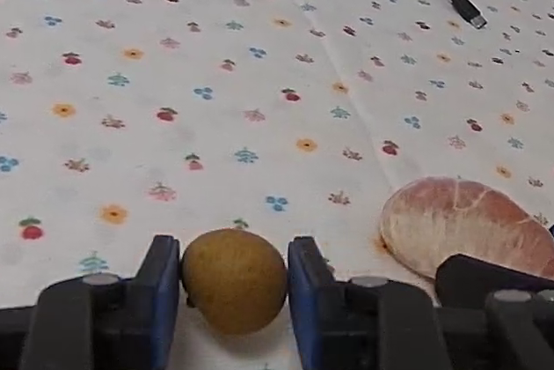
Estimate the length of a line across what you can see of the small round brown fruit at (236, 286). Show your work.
Real size ≈ 2.7 cm
Endpoints: (222, 228), (249, 335)
Size in pixels = sqrt((249 - 222)^2 + (335 - 228)^2) = 110 px
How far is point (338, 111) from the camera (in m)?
0.267
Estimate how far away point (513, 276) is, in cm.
16.9
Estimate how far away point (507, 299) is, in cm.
9.8
